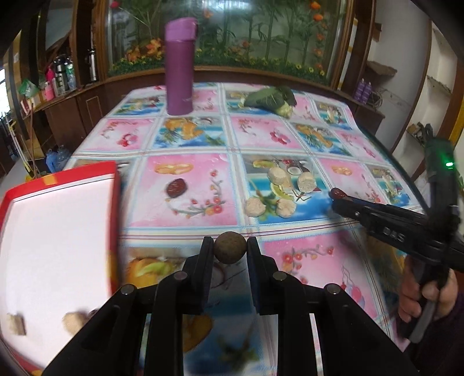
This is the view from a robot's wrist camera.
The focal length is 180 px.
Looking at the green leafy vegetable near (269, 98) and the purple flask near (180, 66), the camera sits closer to the purple flask.
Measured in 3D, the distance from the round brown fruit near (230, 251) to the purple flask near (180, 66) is thirty-five centimetres.
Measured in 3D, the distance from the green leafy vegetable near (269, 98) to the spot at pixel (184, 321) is forty-seven centimetres.
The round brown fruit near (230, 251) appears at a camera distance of twelve centimetres.
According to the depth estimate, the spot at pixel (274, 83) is one hundred seven centimetres from the camera.
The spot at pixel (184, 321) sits twelve centimetres from the camera.
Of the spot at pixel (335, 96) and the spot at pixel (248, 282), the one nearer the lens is the spot at pixel (248, 282).
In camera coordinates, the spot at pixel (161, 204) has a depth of twenty centimetres.
